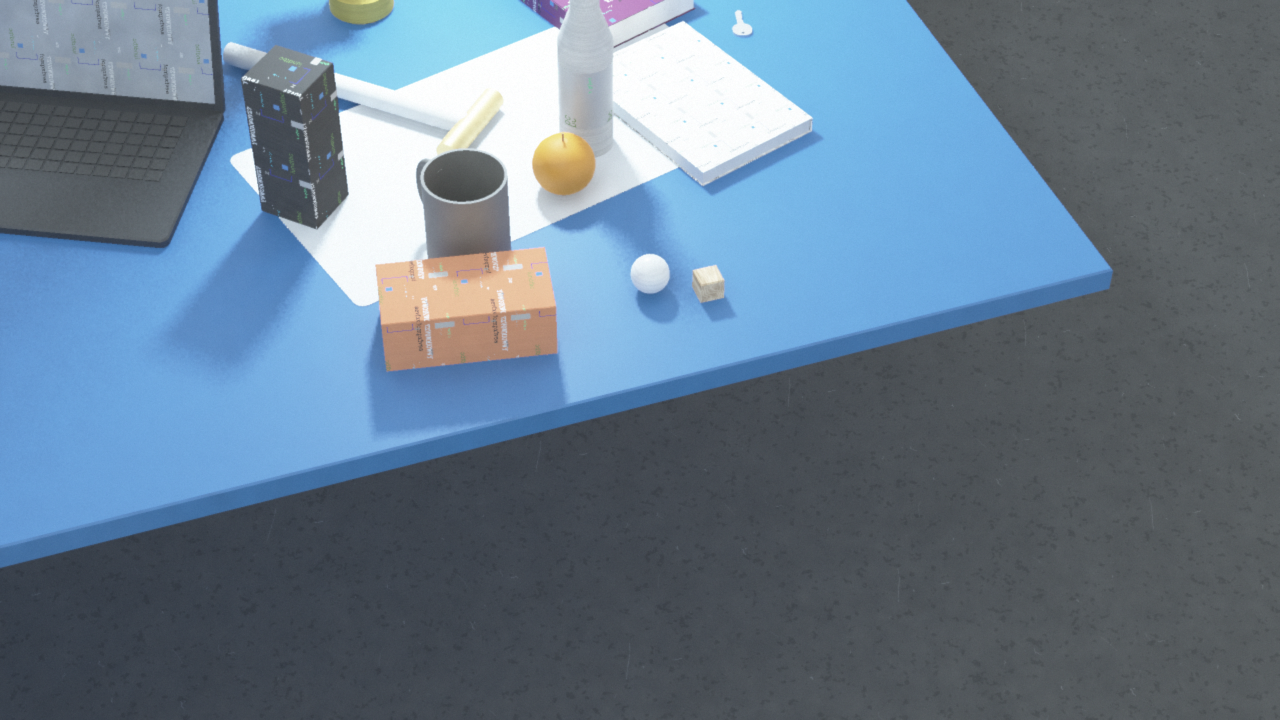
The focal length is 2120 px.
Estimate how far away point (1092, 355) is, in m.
3.132
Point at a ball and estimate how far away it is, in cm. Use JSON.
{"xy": [650, 273], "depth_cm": 213.8}
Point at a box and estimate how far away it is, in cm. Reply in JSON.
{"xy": [466, 309], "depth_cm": 205.4}
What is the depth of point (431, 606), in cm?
278.9
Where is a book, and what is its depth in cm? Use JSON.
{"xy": [700, 104], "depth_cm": 235.7}
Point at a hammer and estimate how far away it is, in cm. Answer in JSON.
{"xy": [400, 102], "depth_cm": 235.1}
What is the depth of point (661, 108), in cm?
235.2
